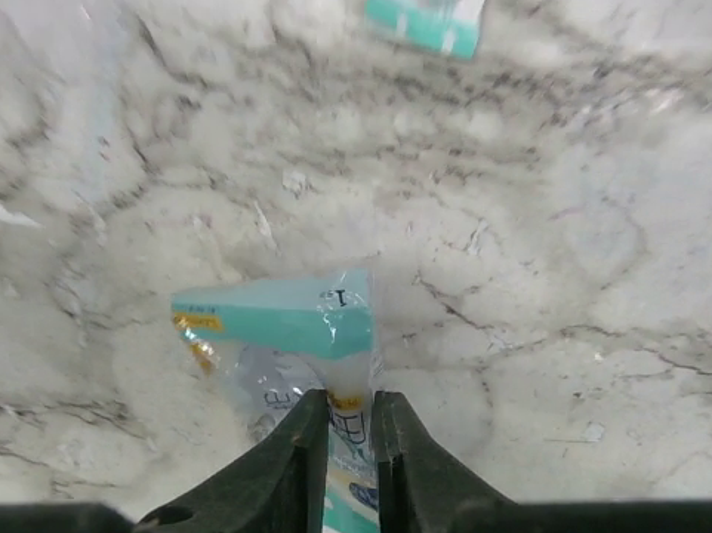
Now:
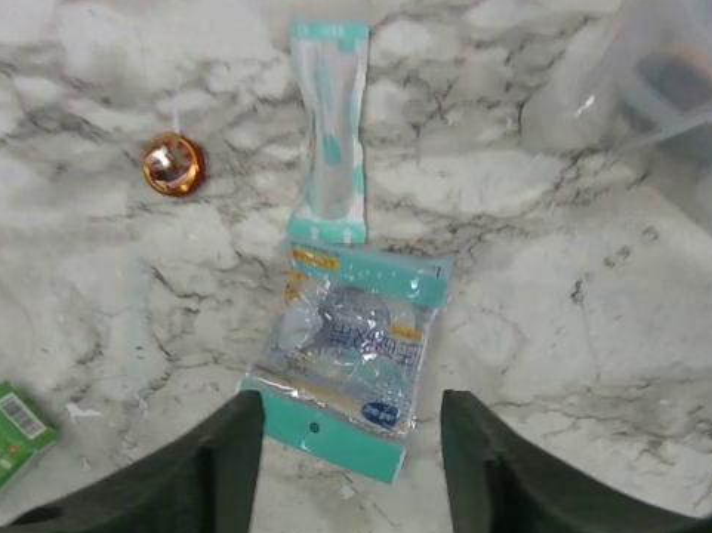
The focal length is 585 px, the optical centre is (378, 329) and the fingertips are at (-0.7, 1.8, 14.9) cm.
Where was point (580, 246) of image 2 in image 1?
out of view
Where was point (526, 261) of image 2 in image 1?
[687, 143]
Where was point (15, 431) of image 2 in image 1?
out of view
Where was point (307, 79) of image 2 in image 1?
out of view
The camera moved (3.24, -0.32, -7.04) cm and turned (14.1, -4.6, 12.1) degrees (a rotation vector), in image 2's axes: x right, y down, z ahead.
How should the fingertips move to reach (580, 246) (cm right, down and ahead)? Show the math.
In image 1: out of view, so can't triangulate
Depth ≈ 23.5 cm
Right of the camera = (x − centre x) × depth ÷ focal length = (580 − 378) × 23.5 ÷ 585 = 8.1 cm
Down from the camera = (y − centre y) × depth ÷ focal length = (246 − 329) × 23.5 ÷ 585 = -3.3 cm
Offset = (right, down, depth) − fingertips = (8.1, -3.3, 23.5) − (-0.7, 1.8, 14.9) = (8.8, -5.1, 8.6) cm
Between the fingers? no
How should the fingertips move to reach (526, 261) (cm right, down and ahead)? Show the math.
In image 1: (687, 143)
Lens distortion: small
With the camera's turn undone = (687, 143) rotated by (-14.1, 4.6, -12.1) degrees = (698, 224)
Disparity in x = 698 − 526 = 172 px
Pixels from centre = 698 − 378 = 320 px
Depth = (focal length × move right − pixels from centre × move ahead) ÷ disparity = (585 × 3.24 − 320 × (-7.04)) ÷ 172 = (1895.4 − (-2252.8)) ÷ 172 = 4148.2 ÷ 172 = 24.1 cm
Right of the camera = (x − centre x) × depth ÷ focal length = (526 − 378) × 24.1 ÷ 585 = 6.1 cm
Down from the camera = (y − centre y) × depth ÷ focal length = (261 − 329) × 24.1 ÷ 585 = -2.8 cm
Offset = (right, down, depth) − fingertips = (6.1, -2.8, 24.1) − (-0.7, 1.8, 14.9) = (6.8, -4.6, 9.2) cm
Between the fingers? no
